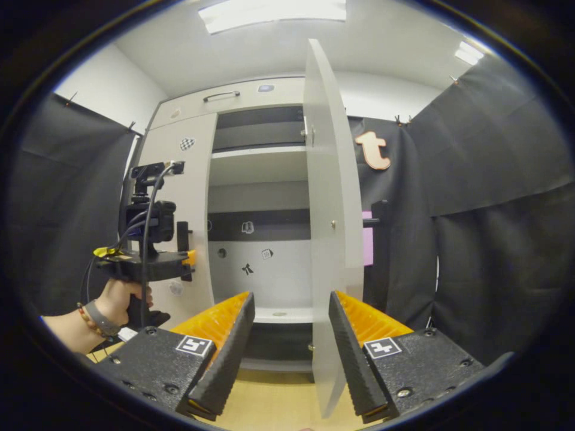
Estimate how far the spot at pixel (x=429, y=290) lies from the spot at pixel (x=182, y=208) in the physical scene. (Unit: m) 1.242 m
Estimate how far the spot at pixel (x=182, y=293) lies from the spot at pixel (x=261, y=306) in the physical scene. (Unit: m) 0.254 m
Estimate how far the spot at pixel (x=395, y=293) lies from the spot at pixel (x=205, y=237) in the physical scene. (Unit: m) 0.982 m
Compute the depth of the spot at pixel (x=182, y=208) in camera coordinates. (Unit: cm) 39.7 cm
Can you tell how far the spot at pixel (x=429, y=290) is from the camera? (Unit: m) 0.804 m
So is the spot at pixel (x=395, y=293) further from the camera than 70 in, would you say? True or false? false
